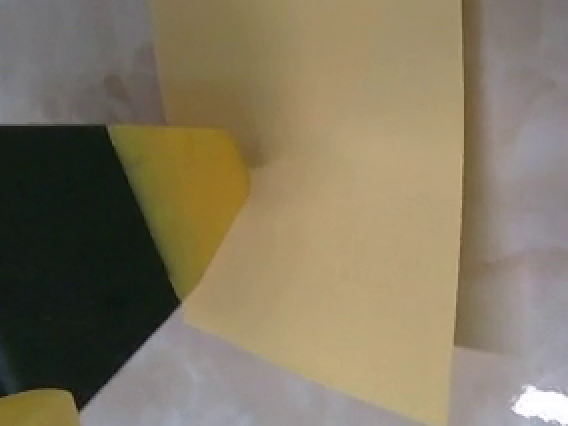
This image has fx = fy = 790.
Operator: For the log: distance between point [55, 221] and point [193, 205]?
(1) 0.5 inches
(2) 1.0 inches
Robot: 2
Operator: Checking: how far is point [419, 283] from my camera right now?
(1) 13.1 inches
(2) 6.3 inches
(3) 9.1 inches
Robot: 2
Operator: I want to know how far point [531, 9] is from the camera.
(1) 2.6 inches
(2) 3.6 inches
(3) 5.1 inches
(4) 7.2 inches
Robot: 3
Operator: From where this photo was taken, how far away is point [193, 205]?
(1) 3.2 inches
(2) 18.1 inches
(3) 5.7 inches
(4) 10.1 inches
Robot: 3
